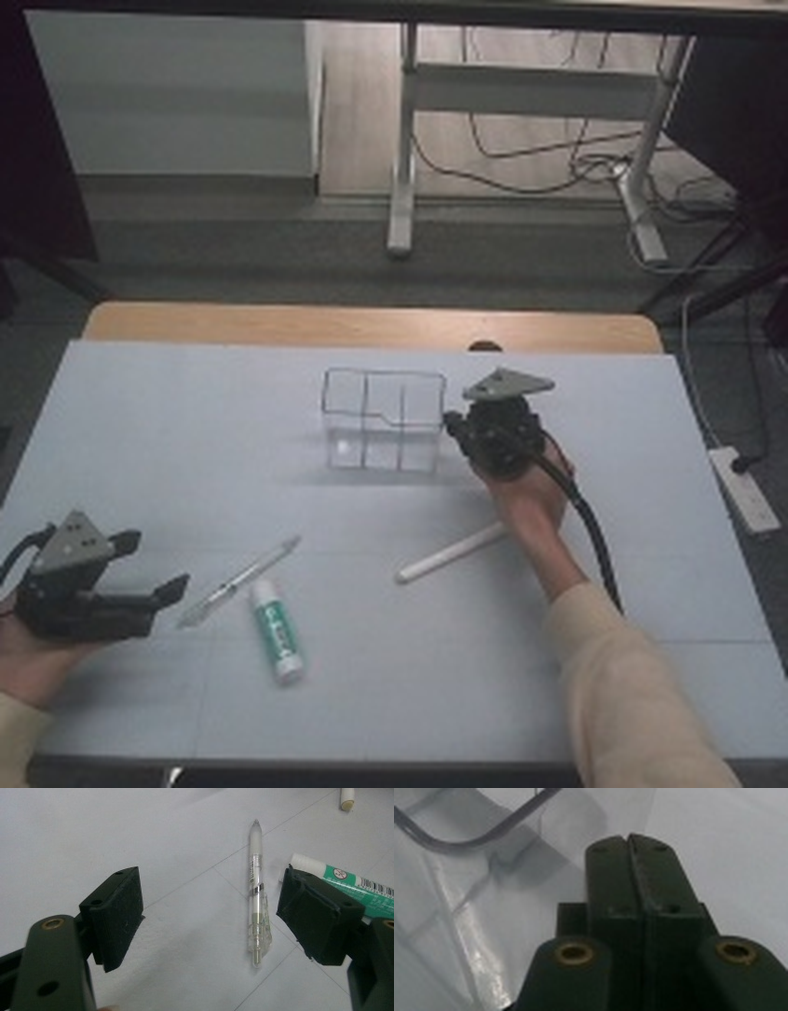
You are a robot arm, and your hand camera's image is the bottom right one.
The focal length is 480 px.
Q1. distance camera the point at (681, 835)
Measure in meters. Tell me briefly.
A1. Depth: 0.179 m.

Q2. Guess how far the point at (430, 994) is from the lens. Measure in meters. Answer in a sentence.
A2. The depth is 0.140 m.

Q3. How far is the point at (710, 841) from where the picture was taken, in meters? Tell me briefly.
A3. About 0.179 m from the camera.

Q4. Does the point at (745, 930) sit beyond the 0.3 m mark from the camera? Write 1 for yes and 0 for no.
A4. 0

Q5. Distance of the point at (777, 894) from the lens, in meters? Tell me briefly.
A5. Somewhere near 0.169 m.

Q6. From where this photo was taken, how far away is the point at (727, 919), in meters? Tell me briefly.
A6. Around 0.162 m.

